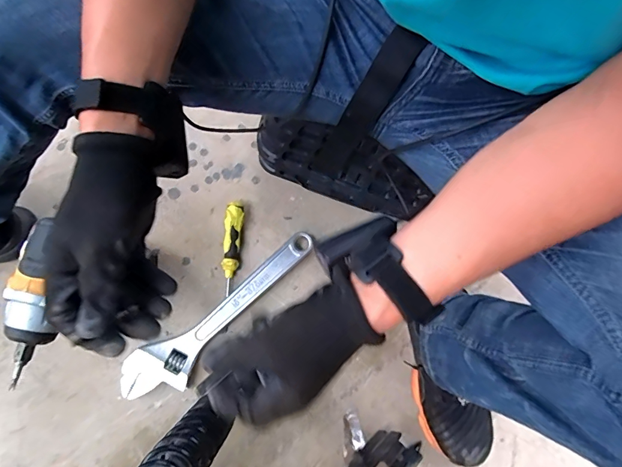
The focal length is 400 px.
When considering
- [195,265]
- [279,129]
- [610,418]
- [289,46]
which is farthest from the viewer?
[195,265]

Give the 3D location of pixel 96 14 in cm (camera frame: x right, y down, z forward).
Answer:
(-15.2, -15.4, 26.0)

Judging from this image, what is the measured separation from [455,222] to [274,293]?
414 mm

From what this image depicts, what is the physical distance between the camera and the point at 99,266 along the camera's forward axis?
0.251m

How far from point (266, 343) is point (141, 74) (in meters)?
0.212

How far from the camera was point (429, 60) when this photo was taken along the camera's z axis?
0.328m

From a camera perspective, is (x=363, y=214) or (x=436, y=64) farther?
(x=363, y=214)

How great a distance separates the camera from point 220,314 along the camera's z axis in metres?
0.615

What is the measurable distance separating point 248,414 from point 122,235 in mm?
173

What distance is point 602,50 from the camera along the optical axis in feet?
0.897

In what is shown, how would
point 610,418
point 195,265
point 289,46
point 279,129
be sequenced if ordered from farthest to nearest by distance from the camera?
point 195,265, point 279,129, point 289,46, point 610,418

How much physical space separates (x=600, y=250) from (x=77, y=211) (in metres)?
0.349

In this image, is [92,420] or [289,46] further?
[92,420]

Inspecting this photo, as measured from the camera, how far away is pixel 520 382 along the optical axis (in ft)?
1.369

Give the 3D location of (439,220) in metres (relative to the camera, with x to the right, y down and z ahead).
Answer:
(0.087, -0.010, 0.286)

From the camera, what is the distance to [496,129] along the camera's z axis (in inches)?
14.14

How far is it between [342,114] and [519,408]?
325mm

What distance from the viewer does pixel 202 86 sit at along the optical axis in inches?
15.13

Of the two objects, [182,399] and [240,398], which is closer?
[240,398]

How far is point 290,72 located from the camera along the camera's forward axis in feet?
1.288

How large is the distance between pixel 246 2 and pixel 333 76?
0.105m

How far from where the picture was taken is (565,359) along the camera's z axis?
0.347m

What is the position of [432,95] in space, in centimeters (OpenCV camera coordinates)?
(10.5, -12.3, 35.7)
